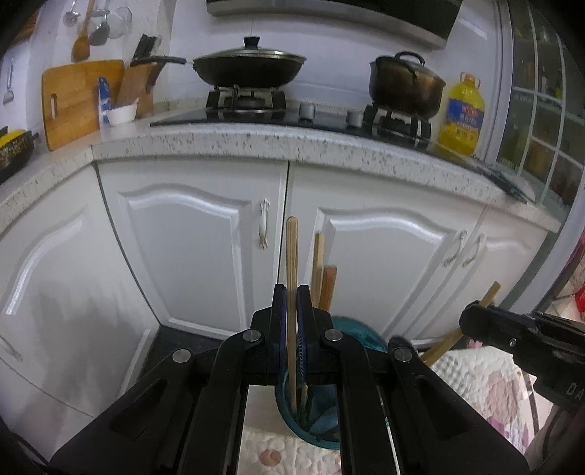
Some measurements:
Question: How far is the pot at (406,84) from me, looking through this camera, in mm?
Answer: Around 410mm.

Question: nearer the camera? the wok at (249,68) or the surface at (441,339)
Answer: The wok at (249,68).

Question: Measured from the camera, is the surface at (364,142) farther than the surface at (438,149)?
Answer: Nope.

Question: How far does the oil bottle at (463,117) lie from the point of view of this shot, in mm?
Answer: Around 571mm.

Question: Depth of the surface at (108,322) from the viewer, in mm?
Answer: Around 447mm.

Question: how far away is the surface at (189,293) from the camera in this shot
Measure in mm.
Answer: Around 597mm.

